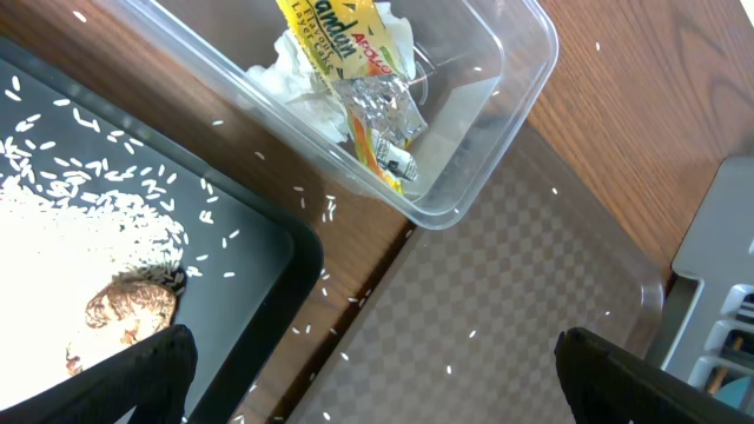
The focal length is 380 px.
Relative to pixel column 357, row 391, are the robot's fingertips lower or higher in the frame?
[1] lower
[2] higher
[2]

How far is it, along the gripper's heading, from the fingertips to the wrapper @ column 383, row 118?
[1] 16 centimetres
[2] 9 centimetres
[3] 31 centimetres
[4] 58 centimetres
[1]

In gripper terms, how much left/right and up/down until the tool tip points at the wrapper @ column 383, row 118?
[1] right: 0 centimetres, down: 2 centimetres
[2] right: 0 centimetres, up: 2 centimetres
[2]

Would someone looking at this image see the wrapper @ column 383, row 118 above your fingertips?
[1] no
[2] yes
[2]

